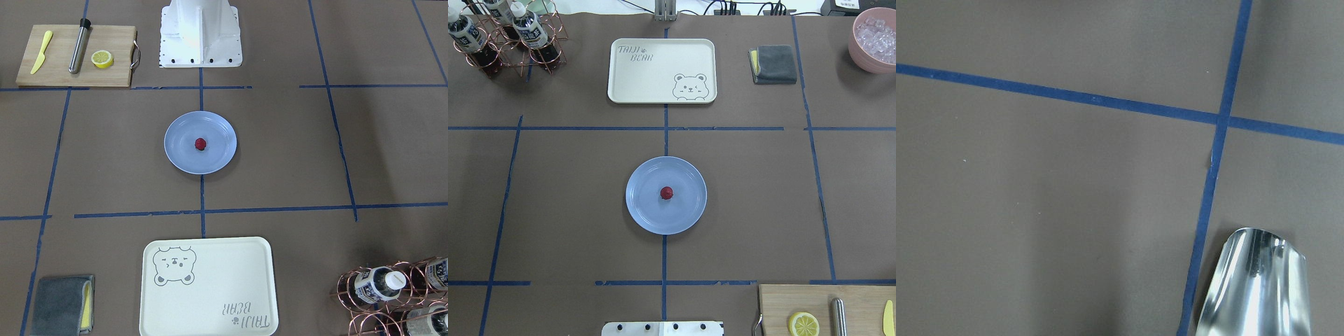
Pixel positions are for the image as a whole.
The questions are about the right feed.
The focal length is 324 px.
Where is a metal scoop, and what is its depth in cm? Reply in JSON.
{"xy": [1256, 286], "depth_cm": 28.6}
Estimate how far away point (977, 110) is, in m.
0.319
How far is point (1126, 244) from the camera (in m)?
0.314
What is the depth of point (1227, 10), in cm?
29.6
